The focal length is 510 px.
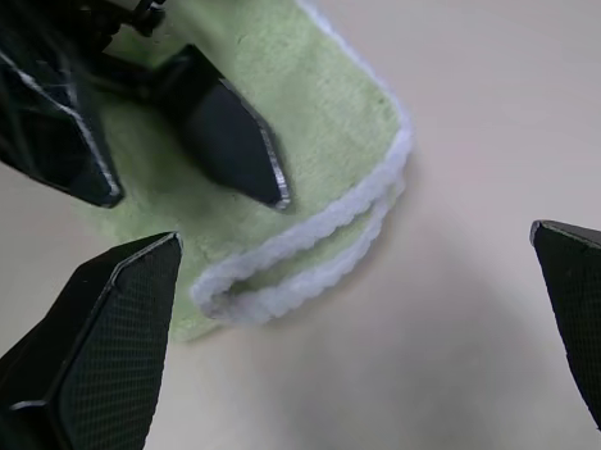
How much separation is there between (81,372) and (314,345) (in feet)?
0.431

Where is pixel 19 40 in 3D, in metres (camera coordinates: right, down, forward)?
(-0.060, -0.039, 0.107)

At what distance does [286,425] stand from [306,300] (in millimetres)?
45

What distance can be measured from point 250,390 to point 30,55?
4.82 inches

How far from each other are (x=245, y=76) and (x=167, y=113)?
4.3 cm

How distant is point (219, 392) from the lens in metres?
0.174

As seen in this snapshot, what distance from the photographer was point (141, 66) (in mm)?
189

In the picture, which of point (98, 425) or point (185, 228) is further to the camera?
point (185, 228)

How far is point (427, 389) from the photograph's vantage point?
0.183 meters

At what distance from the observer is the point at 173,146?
0.619ft

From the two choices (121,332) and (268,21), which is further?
(268,21)

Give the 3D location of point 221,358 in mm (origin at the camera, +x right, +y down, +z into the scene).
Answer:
(-28, 47, 179)

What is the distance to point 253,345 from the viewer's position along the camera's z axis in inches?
7.20

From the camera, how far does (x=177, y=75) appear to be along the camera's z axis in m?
0.184

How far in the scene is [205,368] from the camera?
17.7cm

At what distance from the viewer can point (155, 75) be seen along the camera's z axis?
18.6 cm

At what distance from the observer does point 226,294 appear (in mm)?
179

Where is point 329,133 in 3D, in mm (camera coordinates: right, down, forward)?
(12, -37, 203)

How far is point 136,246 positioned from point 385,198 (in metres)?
0.134

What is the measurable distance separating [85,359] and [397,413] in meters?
0.140

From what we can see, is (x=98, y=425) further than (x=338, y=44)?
No
